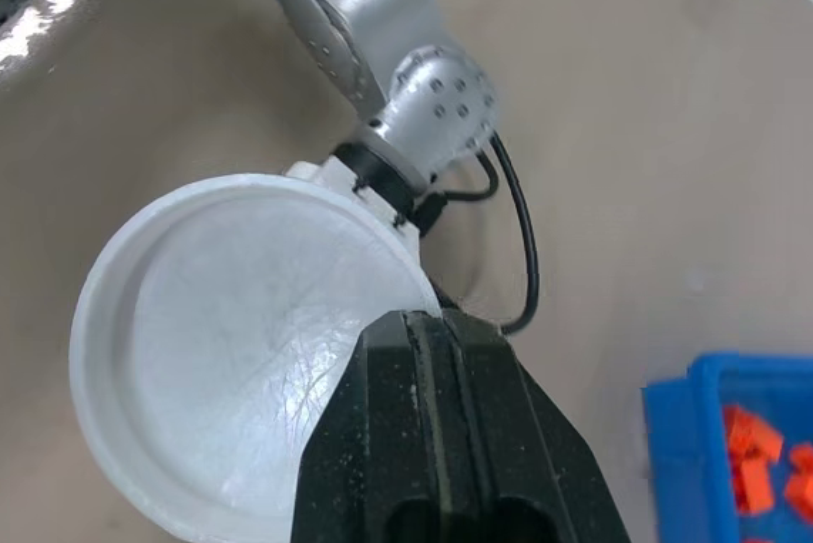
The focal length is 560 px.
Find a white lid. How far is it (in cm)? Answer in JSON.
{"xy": [227, 302], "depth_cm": 10.7}
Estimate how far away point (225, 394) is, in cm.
10.8
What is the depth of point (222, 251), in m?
0.104
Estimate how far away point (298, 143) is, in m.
0.291
